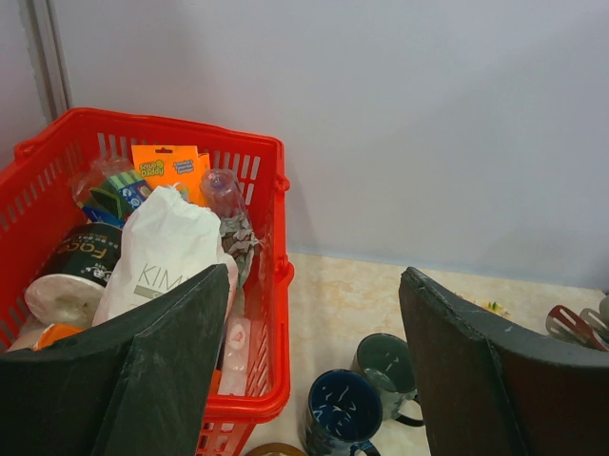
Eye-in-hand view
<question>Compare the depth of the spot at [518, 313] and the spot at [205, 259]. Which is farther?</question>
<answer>The spot at [518, 313].</answer>
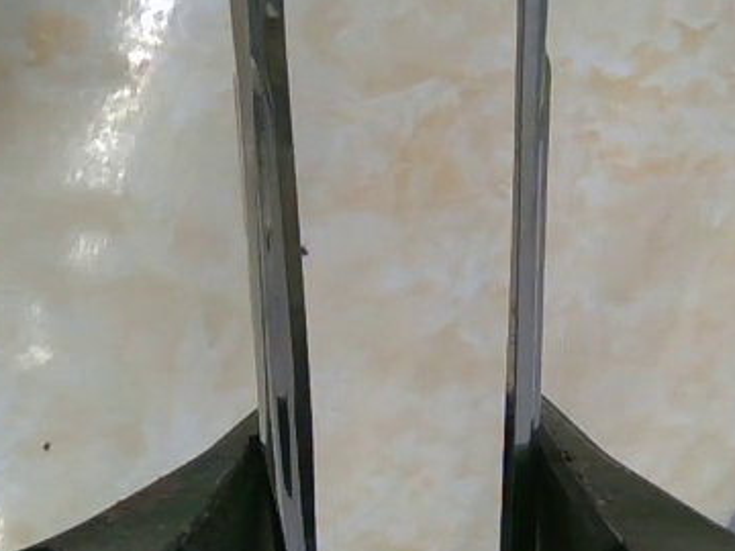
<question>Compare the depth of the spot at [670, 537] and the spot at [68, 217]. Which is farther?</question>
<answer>The spot at [68, 217].</answer>
